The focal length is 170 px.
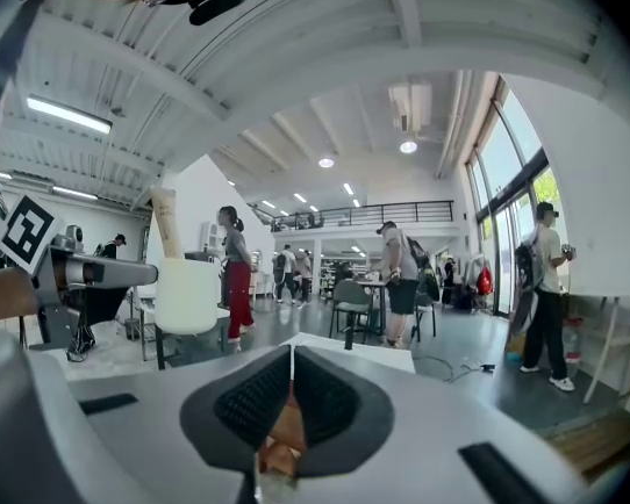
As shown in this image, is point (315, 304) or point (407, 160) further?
point (407, 160)

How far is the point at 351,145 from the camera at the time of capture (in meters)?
6.974

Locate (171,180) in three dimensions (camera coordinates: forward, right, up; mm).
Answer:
(2302, -2404, 1254)

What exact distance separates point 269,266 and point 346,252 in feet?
12.846

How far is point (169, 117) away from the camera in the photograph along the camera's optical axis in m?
1.462

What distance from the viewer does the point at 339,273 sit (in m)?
5.272

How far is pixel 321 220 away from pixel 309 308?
459.3cm

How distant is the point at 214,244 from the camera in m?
3.740

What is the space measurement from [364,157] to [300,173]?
10.431ft

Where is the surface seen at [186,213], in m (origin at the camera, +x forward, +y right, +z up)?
(3.095, -2.687, 0.853)

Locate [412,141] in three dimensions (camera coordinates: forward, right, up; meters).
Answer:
(5.562, 3.654, 4.091)

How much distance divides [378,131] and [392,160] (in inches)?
58.56

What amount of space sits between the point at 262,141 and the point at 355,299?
7.644m

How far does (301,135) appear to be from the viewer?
263.58 inches

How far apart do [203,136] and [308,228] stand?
6.440 meters

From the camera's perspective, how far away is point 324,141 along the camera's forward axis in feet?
22.811

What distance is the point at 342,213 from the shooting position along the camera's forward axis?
312.42 inches

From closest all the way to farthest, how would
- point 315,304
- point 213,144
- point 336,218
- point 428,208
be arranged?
point 213,144 < point 315,304 < point 428,208 < point 336,218

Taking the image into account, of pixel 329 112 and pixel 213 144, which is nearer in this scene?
pixel 213 144

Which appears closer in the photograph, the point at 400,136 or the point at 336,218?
the point at 400,136

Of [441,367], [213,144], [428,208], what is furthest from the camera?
[428,208]

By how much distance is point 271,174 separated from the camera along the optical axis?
901.9cm

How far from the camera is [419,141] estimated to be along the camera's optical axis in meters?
5.476
